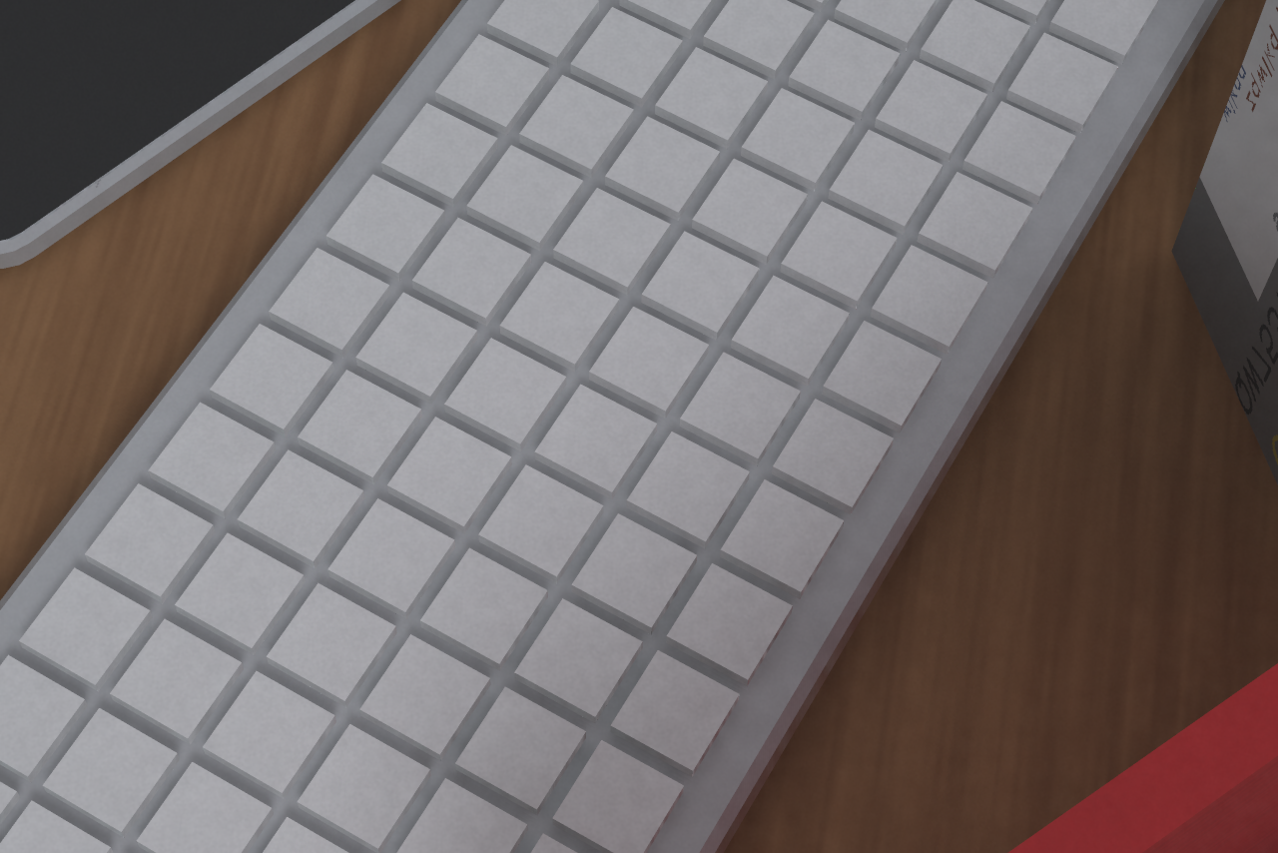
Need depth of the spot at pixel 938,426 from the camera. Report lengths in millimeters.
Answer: ~458 mm
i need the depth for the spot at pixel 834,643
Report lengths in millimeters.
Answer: ~439 mm
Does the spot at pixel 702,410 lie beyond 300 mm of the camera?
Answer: Yes
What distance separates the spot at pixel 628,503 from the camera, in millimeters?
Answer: ~447 mm
